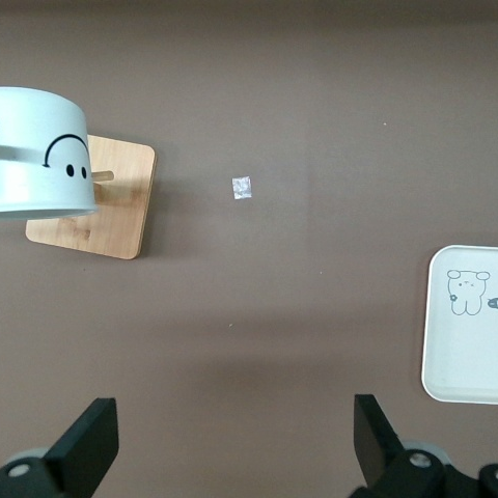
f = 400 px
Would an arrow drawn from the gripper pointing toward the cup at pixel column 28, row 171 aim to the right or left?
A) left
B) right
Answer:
A
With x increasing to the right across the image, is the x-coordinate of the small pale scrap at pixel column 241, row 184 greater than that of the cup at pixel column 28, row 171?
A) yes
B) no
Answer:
A
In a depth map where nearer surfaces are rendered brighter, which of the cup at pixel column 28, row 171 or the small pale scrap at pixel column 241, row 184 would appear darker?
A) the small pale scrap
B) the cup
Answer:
A
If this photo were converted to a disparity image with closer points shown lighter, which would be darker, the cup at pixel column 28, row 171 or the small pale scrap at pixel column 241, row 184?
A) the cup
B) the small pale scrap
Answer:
B
